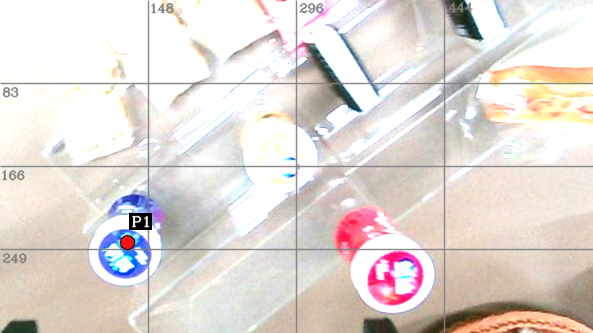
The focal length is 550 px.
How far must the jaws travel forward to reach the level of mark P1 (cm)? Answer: I'd say 28.2 cm.
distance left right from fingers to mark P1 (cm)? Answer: Approximately 8.3 cm left.
